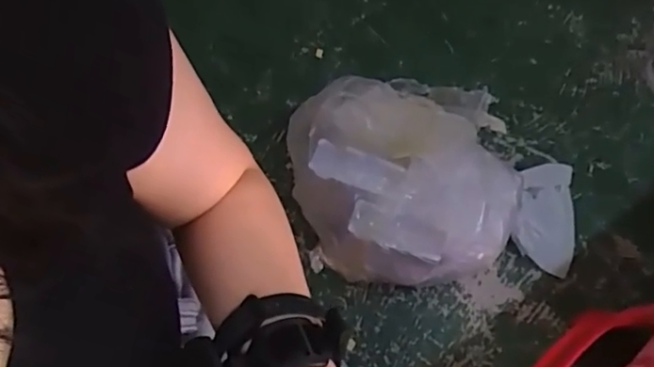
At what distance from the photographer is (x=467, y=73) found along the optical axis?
1.395 metres

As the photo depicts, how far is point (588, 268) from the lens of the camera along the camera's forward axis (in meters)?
1.172

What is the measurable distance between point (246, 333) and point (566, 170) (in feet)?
3.507

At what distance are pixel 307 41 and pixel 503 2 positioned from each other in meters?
0.504

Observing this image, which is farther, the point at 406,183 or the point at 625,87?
the point at 625,87

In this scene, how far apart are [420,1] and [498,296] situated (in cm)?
78.8

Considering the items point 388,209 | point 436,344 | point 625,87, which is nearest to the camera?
point 388,209

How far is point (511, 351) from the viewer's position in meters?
1.091

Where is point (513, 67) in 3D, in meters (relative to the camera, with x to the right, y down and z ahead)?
(0.442, -0.276, 1.385)

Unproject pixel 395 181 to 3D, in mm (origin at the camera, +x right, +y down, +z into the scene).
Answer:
(119, -4, 1018)

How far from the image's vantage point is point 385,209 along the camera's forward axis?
991 mm

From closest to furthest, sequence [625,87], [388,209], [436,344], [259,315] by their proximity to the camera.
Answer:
[259,315] < [388,209] < [436,344] < [625,87]

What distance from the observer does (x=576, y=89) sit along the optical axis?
1373mm

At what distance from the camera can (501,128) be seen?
1320 millimetres

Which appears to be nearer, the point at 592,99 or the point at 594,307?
the point at 594,307

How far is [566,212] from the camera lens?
3.937 feet

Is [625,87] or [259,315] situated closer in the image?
[259,315]

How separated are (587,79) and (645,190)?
292 mm

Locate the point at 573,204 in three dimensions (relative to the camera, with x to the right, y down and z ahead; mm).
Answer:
(527, 45, 1246)

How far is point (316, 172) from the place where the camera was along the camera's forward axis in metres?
1.039

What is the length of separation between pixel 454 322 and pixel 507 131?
459mm

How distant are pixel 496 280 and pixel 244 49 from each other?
2.886ft

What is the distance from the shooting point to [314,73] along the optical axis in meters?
1.492
